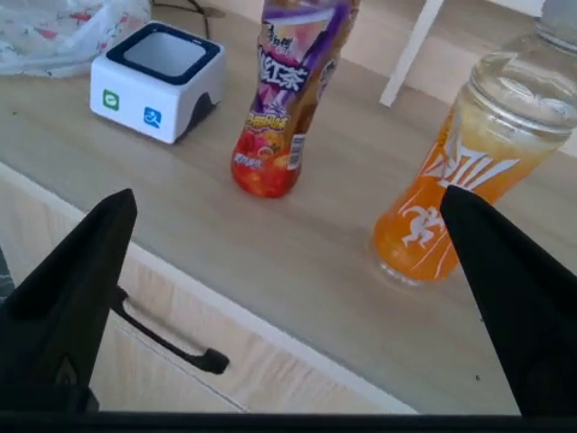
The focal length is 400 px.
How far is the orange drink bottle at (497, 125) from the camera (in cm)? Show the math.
True size ~ 6.3 cm
Edge pixels: (458, 91), (540, 164)
Apparent size = sqrt((540 - 458)**2 + (164 - 91)**2) = 110 px
Depth = focal length * true size / apparent size = 400 * 6.3 / 110 = 22.9 cm
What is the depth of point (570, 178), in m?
0.53
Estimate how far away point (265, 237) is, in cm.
33.4
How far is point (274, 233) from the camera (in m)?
0.34
